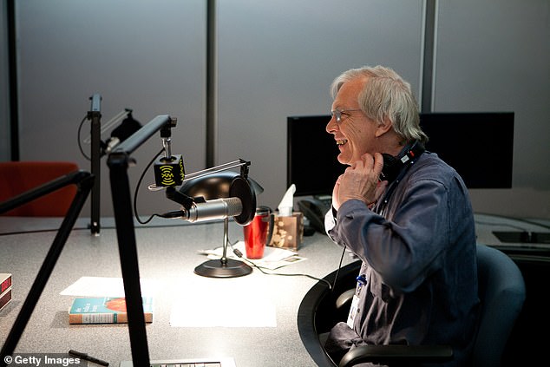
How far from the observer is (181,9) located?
155 inches

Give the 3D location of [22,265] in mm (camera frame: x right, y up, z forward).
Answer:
(-847, -274, 2199)

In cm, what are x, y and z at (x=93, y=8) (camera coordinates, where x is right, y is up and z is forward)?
(-108, 104, 388)

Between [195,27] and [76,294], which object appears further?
[195,27]

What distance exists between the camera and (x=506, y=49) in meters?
4.04

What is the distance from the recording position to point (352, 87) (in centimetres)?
179

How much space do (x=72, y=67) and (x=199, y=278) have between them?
2.25 meters

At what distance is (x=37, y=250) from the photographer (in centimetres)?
240

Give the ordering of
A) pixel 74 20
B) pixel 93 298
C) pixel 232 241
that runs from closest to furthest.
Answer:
1. pixel 93 298
2. pixel 232 241
3. pixel 74 20

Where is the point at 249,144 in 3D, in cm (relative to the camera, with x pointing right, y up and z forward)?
(-16, 24, 406)

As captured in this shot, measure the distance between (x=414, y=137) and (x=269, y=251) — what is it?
2.97 ft

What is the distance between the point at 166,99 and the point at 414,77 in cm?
155

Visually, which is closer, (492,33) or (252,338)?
(252,338)

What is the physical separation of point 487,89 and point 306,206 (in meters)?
1.76

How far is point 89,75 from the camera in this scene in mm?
3920

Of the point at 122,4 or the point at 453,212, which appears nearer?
the point at 453,212

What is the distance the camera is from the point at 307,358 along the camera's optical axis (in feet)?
4.86

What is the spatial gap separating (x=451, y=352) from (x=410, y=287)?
0.17m

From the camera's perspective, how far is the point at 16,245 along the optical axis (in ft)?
8.13

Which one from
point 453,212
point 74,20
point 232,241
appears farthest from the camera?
point 74,20

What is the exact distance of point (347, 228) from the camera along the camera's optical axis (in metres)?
1.54

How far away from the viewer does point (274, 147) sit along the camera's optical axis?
13.4 ft

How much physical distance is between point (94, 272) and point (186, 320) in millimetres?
552
